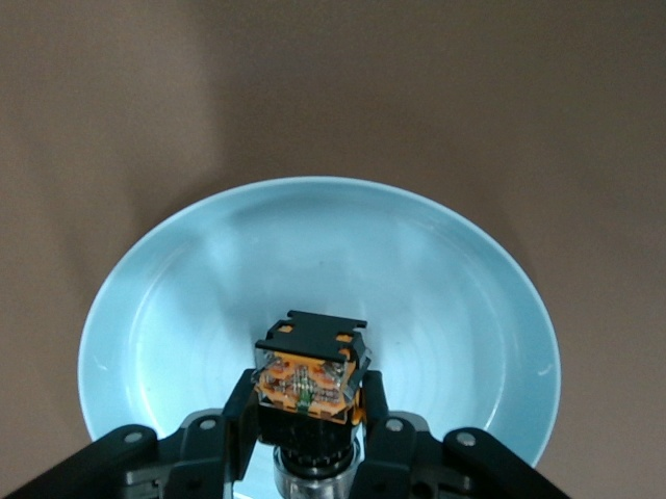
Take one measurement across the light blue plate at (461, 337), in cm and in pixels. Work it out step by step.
True span ≈ 16.1 cm
Edge pixels: (95, 300), (552, 328)
Span in pixels = √((552 − 95)² + (328 − 300)²) = 458 px
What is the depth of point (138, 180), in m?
0.15
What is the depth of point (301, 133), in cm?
14.0
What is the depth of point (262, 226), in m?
0.14
